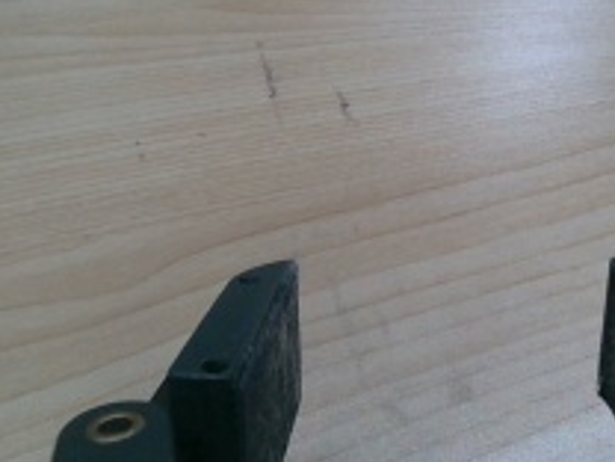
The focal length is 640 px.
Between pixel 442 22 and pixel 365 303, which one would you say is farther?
pixel 442 22

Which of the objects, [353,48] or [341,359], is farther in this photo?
[353,48]

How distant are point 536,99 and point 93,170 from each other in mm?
139

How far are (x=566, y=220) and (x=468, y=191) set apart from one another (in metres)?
0.029

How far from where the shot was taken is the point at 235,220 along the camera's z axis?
180 mm

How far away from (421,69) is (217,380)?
170 millimetres

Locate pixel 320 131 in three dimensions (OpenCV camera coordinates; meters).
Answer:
(0.005, -0.030, 0.200)

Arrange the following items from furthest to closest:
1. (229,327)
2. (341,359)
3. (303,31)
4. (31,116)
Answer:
1. (303,31)
2. (31,116)
3. (341,359)
4. (229,327)

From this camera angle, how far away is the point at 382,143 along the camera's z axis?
7.74 inches

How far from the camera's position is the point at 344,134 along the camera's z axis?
7.85 inches

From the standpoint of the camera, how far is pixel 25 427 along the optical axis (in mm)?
146

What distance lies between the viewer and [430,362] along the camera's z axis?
151 mm

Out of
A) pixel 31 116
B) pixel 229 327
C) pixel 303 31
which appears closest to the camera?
pixel 229 327

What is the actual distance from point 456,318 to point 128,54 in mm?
143

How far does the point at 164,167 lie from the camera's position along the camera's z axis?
19.3cm

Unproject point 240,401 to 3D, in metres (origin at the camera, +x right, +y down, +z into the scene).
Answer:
(-0.007, 0.019, 0.071)

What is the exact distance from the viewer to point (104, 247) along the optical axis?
17.6 cm

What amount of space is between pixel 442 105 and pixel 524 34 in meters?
0.051

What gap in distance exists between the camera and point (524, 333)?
154mm

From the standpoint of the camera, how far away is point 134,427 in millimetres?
69

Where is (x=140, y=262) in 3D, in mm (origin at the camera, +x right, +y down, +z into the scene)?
(-43, 8, 173)

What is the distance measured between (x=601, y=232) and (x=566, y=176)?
2.2 centimetres

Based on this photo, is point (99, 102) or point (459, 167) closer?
point (459, 167)
